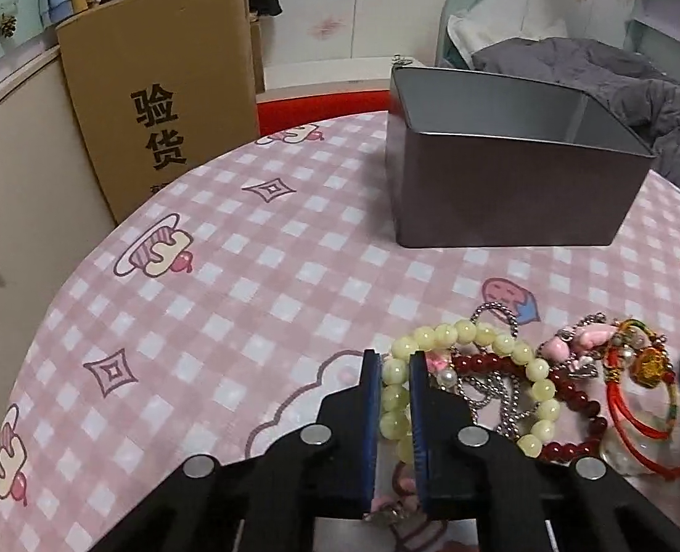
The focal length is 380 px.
[request] what is distance of the surface at (571, 115) to the camera
[mm] A rough figure will do. Don't use digits.
[reply] Two hundred twenty millimetres.
[request] What's the range from the camera to the surface at (352, 324) (mm)? A rough figure will do. Don't use digits.
[reply] One hundred sixty-eight millimetres.
[request] I want to know how far the surface at (356, 189) is from the camera. [mm] A rough figure will do. Don't use digits.
[reply] Two hundred thirty-three millimetres.
[request] What is the distance between the camera and the surface at (475, 255) (mm)? A rough figure will do. Don't use digits.
[reply] One hundred ninety-four millimetres.
[request] Guess how far the surface at (593, 500) is from the lens. [mm] A rough figure will do. Don't use digits.
[reply] Forty-seven millimetres.
[request] Compare the depth of the surface at (370, 146) and the surface at (116, 426); which is closer to the camera?
[reply] The surface at (116, 426).
